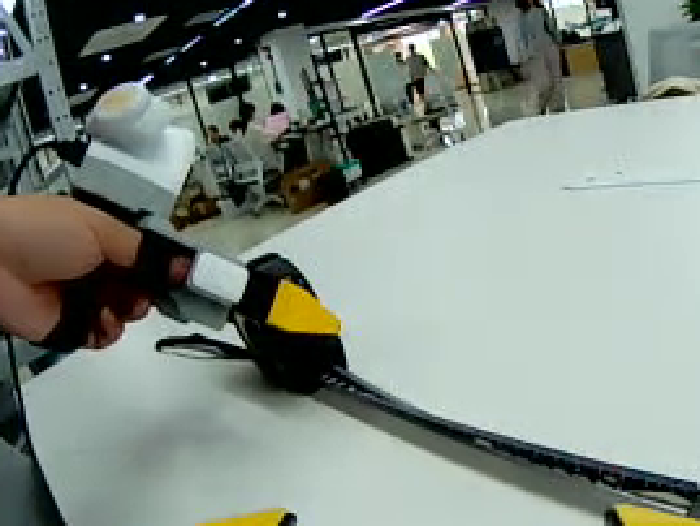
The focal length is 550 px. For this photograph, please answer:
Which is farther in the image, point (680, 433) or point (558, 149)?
point (558, 149)

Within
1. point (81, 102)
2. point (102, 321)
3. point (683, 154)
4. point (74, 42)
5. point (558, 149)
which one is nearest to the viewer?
point (102, 321)

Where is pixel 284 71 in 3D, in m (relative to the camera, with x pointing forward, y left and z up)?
(5.664, 0.749, 2.031)

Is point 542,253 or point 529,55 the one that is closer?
point 542,253

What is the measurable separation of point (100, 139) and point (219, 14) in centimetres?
598.8

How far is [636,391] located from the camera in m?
0.233

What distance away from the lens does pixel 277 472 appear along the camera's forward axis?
281 millimetres

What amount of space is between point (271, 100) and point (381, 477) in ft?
19.292

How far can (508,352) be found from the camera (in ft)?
1.028

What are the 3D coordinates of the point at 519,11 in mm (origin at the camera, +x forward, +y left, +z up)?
(4992, -1633, 2566)

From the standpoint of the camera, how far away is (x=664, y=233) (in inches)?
15.15

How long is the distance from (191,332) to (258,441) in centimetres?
27.0

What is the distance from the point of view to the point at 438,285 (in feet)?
1.478

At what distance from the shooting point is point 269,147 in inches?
216.67

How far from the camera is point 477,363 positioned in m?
0.315

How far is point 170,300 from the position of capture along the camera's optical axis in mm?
315

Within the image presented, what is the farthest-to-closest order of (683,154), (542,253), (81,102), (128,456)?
(81,102) > (683,154) > (542,253) > (128,456)

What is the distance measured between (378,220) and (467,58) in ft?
16.639

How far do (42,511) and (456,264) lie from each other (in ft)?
1.326

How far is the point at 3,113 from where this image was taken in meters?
1.310

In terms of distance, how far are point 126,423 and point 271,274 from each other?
197 mm

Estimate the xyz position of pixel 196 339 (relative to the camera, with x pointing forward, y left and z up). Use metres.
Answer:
(0.511, 0.148, -0.072)
